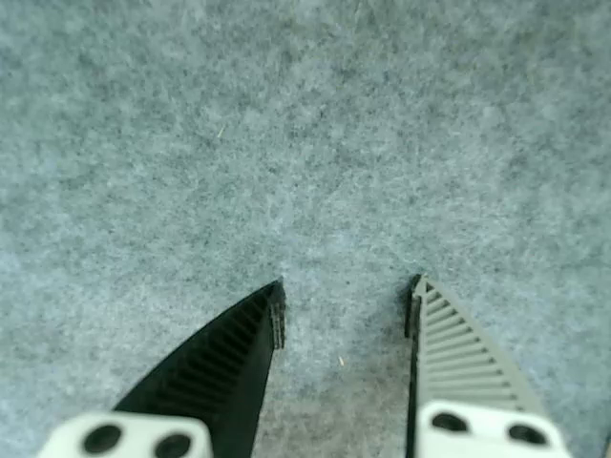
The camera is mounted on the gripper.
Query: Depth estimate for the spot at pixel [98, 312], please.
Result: 15.7cm
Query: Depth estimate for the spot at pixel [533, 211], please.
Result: 14.6cm
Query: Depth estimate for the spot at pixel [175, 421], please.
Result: 7.6cm
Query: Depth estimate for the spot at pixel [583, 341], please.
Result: 15.7cm
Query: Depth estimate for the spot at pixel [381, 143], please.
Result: 14.2cm
